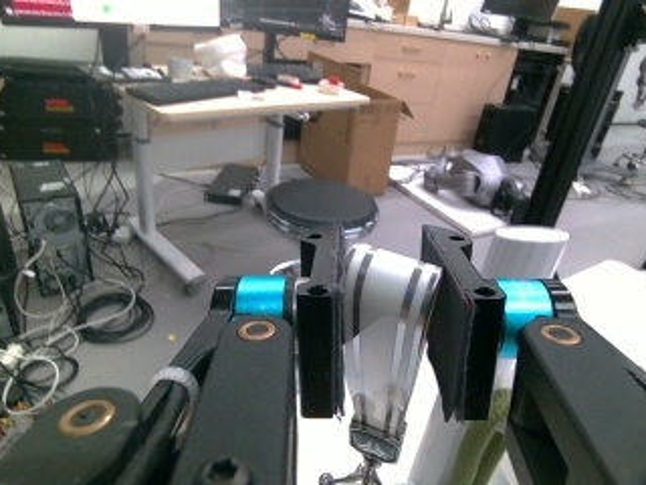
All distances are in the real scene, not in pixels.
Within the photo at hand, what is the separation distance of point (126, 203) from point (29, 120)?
76.8 cm

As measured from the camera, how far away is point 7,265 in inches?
48.02

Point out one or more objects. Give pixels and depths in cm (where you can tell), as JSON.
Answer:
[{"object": "desk", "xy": [237, 104], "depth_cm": 129.7}, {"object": "white cylinder", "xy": [525, 247], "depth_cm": 12.3}, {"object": "stool", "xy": [321, 209], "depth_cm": 118.2}, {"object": "small metal clasp", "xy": [376, 447]}]

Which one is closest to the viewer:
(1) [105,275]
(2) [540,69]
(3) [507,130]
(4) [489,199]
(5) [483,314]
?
(5) [483,314]

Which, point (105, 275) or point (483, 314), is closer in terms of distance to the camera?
point (483, 314)

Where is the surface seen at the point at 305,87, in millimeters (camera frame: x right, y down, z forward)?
(-61, -569, 1616)

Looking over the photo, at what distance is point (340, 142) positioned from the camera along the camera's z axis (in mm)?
2309

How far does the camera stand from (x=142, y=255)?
1679mm

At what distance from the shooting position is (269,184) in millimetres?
1999

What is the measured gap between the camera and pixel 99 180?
86.23 inches

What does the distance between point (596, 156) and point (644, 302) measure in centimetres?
349.0

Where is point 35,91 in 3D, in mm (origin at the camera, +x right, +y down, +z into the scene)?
(-1401, -734, 2177)

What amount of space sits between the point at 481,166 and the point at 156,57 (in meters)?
1.706

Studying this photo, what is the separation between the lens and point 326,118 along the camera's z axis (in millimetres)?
2373

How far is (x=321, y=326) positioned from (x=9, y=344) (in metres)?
1.426

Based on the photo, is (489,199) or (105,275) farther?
(489,199)

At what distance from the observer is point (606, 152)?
3.658m

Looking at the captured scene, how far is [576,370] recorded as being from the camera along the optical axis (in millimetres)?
60
